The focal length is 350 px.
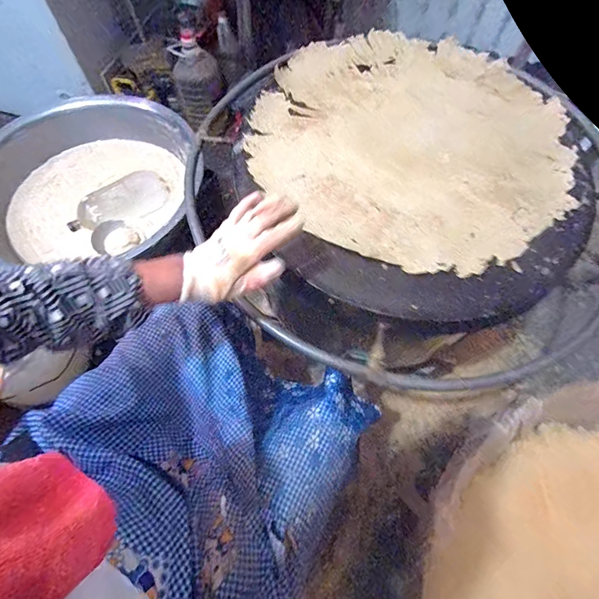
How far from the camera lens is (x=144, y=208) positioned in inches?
35.52

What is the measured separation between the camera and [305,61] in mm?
733

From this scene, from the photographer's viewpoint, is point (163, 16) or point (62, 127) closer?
point (62, 127)

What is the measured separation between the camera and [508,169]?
0.635 meters

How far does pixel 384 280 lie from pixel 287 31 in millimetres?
1127

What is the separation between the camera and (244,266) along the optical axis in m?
0.422

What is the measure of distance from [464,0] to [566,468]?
5.092ft

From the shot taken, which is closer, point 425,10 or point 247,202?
point 247,202

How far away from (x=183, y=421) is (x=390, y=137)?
1.980 feet

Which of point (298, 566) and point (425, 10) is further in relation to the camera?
point (425, 10)

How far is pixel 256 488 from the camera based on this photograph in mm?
434

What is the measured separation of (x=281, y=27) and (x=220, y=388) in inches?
49.07

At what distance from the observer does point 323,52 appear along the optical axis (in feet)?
2.461

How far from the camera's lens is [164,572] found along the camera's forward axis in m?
0.343

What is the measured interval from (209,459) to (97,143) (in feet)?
2.943

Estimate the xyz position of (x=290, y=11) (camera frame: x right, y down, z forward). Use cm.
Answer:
(-3.1, -94.9, 116.6)

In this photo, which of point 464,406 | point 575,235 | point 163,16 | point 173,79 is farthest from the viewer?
point 163,16

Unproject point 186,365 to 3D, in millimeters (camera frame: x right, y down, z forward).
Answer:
(-171, 99, 537)

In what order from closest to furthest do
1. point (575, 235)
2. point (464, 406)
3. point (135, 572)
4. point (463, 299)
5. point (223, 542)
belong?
point (135, 572)
point (223, 542)
point (463, 299)
point (575, 235)
point (464, 406)

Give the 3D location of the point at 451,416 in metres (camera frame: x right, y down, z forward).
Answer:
(0.404, 0.311, 0.943)

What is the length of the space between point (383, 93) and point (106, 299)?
651 millimetres

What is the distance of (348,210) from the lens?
596 mm

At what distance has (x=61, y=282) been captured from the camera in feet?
1.098
